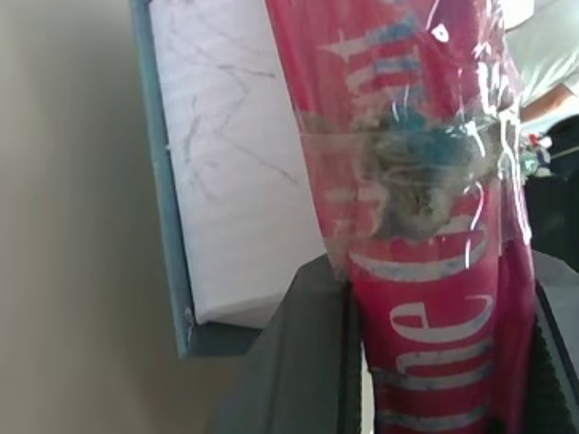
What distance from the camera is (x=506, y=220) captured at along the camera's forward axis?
0.067m

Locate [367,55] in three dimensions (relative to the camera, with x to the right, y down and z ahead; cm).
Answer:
(0.8, -1.7, 6.5)

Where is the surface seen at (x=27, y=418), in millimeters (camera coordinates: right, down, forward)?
(-45, 35, 114)

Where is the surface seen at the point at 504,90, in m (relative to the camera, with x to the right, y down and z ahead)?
(0.023, -0.014, 0.066)

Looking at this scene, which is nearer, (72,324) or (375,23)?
(375,23)

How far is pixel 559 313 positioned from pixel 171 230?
0.075 metres

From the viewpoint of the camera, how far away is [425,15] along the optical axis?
0.063 meters

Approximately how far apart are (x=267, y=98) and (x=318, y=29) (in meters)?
0.049

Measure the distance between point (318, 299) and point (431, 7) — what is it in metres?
0.034

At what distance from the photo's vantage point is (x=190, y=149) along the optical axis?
0.123 m

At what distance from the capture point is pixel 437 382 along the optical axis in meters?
0.071

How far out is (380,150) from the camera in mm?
66

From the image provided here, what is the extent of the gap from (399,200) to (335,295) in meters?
0.014

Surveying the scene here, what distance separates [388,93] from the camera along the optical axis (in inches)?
2.54

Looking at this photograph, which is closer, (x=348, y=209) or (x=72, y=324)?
(x=348, y=209)

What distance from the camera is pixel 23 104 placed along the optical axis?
0.450ft

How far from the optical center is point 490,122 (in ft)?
0.213

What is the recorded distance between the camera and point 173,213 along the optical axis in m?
0.121

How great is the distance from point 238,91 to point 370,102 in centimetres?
5.8

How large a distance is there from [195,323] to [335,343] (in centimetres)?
5.6

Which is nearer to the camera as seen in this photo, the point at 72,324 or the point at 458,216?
the point at 458,216
